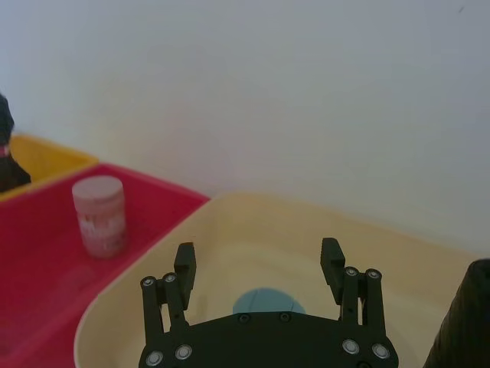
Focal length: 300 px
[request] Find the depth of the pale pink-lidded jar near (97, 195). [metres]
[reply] 0.306 metres
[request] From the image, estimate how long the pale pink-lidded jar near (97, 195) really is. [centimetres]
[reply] 9.1 centimetres
